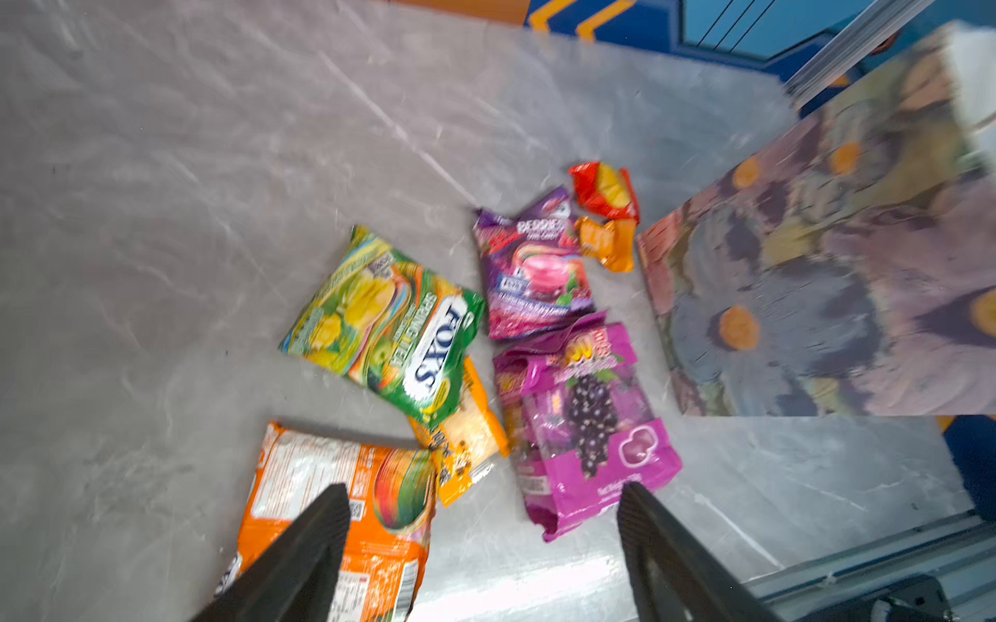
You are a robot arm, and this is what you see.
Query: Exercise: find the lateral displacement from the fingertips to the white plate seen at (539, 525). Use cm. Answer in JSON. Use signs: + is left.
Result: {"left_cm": null}
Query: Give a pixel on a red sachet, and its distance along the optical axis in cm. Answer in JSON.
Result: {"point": [603, 187], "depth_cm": 43.1}
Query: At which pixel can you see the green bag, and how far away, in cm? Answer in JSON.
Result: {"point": [387, 327], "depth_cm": 31.2}
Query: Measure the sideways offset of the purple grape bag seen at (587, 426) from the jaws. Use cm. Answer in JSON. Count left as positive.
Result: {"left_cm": -9.1}
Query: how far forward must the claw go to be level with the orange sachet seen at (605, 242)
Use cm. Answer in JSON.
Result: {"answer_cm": 34.9}
